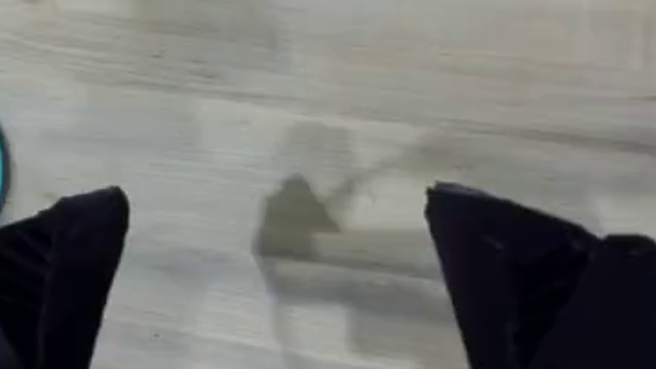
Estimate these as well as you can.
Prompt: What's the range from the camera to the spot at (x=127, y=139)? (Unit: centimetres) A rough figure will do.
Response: 40 centimeters

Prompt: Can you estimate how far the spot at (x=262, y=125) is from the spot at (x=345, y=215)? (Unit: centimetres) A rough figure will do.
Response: 7 centimeters

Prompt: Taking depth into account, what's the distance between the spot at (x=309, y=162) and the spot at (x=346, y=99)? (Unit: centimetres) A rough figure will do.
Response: 4 centimeters

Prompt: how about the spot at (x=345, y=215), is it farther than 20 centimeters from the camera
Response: yes

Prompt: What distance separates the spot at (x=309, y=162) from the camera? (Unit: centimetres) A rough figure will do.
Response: 39 centimeters

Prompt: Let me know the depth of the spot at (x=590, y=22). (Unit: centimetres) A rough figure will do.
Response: 38 centimeters

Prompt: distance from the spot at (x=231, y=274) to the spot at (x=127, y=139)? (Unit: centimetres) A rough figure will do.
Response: 11 centimeters

